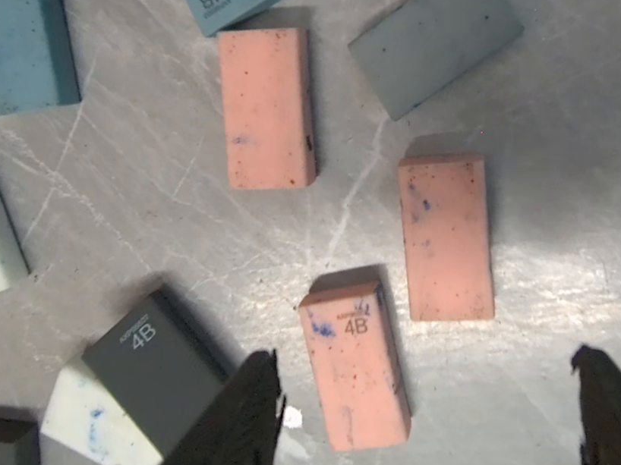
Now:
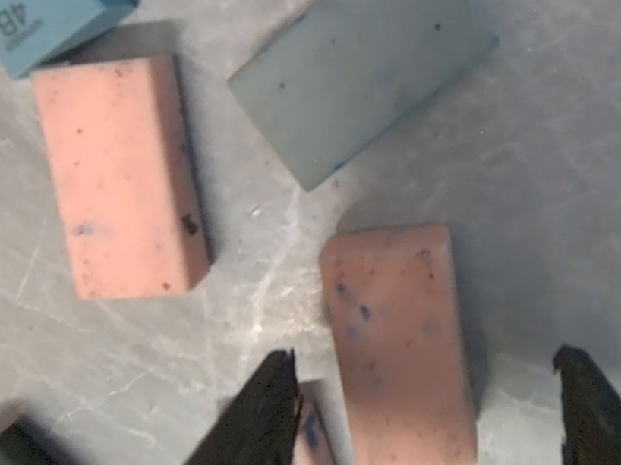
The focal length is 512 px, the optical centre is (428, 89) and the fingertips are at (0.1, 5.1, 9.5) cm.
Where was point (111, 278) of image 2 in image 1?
[254, 174]
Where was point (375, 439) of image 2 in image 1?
[426, 296]
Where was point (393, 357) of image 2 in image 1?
[442, 238]
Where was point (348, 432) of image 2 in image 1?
[404, 297]
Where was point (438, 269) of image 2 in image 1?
[477, 177]
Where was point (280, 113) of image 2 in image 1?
[381, 67]
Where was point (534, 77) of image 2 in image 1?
[545, 57]
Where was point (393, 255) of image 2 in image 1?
[447, 166]
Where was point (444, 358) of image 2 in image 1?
[477, 240]
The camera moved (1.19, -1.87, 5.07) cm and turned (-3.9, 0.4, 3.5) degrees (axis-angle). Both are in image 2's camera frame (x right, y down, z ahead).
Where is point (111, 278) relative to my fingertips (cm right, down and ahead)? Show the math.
Same point in image 1: (254, 174)
Lens distortion: small
Corrected for the turn = (254, 174) rotated by (3.9, -0.4, -3.5) degrees = (256, 149)
Shift in x = 256 - 111 = 145 px
Pixels from centre = 256 - 428 = -172 px
Depth = (focal length * move right - pixels from centre * move ahead) / shift = (512 * 1.19 - (-172) * 5.07) / 145 = (609.28 - (-872.04)) / 145 = 1481.32 / 145 = 10.2 cm
Right of the camera ≈ -6.3 cm
Down from the camera ≈ 3.5 cm
From the fingertips = (right, down, depth) - fingertips = (-6.3, 3.5, 10.2) - (0.1, 5.1, 9.5) = (-6.4, -1.6, 0.7) cm
Is that point where the fingertips would close? no
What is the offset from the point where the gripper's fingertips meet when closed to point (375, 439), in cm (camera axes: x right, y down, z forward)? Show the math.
Same point in image 1: (426, 296)
Lens distortion: small
Corrected for the turn = (426, 296) rotated by (3.9, -0.4, -3.5) degrees = (434, 256)
Shift in y = 256 - 439 = -183 px
Pixels from centre = 256 - 89 = 167 px
Depth = (focal length * move down - pixels from centre * move ahead) / shift = (512 * (-1.87) - 167 * 5.07) / (-183) = (-957.44 - 846.69) / (-183) = -1804.13 / (-183) = 9.9 cm
Right of the camera ≈ -1.0 cm
Down from the camera ≈ 6.3 cm
From the fingertips = (right, down, depth) - fingertips = (-1.0, 6.3, 9.9) - (0.1, 5.1, 9.5) = (-1.1, 1.2, 0.4) cm
Is that point where the fingertips would close? maybe
